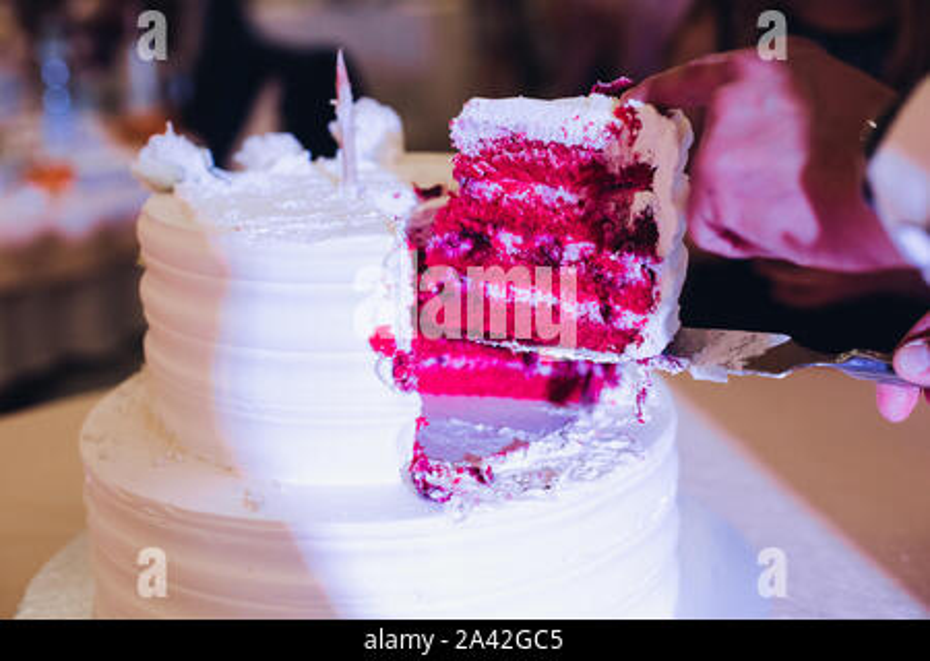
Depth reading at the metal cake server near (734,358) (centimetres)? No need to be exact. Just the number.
66
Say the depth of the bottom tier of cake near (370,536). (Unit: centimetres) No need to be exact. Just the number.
62
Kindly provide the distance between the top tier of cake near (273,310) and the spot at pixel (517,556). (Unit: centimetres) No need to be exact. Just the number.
15
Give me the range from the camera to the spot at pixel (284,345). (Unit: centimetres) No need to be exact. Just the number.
64
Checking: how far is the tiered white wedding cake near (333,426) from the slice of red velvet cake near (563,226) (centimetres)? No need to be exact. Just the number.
14
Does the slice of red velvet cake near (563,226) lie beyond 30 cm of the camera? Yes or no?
Yes.
